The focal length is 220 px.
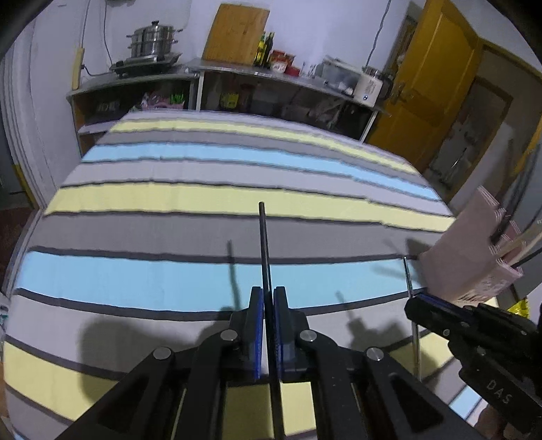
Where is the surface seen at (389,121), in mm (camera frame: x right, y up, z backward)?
(821, 704, -1233)

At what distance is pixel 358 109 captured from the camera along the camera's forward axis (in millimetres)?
1320

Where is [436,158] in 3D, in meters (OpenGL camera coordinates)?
(2.650, 1.057, -2.610)

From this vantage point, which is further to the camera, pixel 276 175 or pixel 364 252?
pixel 276 175

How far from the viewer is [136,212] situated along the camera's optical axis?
192 millimetres

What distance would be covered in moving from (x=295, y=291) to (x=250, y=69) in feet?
3.76

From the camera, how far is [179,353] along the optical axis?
6.5 centimetres

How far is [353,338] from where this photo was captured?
157 millimetres

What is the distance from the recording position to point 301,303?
17.2 cm

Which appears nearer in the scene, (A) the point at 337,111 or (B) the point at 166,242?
(B) the point at 166,242

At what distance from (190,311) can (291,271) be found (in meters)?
0.10

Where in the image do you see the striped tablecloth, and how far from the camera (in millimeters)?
(188,199), 221 millimeters

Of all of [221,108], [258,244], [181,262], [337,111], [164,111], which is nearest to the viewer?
[181,262]

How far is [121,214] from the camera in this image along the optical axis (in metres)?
0.18

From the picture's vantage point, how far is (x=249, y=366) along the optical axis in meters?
0.06

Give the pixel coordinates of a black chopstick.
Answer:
[263,244]

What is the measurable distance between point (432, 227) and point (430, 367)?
269mm

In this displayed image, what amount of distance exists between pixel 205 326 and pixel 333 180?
270 mm

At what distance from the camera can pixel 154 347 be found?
117mm
